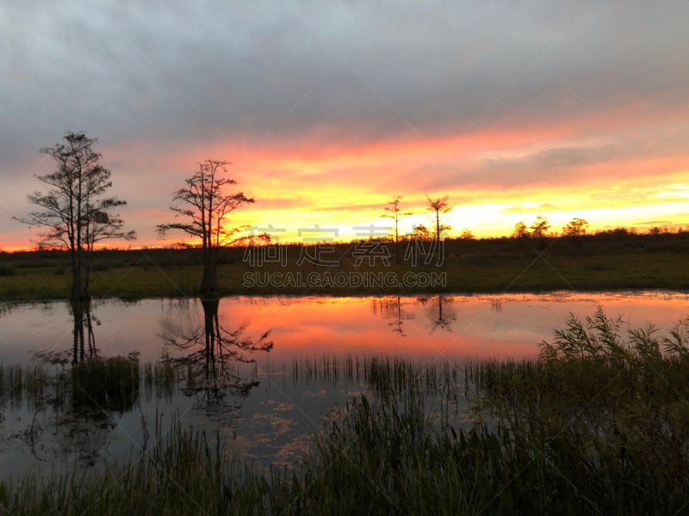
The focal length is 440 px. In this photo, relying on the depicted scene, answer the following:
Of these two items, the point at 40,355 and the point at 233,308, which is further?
the point at 233,308

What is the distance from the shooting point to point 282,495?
663 cm

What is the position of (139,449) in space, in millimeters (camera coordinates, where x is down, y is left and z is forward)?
(4063, 4337, 9336)

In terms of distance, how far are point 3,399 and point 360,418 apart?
35.7 ft

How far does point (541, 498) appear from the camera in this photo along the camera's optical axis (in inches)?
239

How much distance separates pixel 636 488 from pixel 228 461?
6.86 m

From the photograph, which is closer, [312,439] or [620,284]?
[312,439]

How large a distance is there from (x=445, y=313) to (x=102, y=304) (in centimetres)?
2696

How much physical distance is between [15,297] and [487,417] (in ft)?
144

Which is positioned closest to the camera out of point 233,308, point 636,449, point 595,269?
point 636,449

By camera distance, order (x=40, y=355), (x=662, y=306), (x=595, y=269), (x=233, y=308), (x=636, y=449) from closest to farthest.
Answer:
(x=636, y=449) → (x=40, y=355) → (x=662, y=306) → (x=233, y=308) → (x=595, y=269)

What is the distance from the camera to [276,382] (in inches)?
561

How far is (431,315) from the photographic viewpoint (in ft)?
87.8

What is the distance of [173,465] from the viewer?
784cm

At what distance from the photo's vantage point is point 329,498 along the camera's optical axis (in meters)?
6.04

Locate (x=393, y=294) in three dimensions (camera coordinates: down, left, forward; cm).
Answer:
(321, -427, 3862)

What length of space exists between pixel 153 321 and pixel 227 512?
23965 millimetres

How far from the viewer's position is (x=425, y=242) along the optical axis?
77.2 metres

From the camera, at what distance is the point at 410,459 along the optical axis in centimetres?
701

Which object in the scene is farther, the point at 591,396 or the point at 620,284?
the point at 620,284

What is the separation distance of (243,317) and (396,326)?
10.4 m

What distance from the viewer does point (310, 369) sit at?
15.1 m

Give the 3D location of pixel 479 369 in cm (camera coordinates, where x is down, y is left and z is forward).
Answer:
(366, -443, 1447)
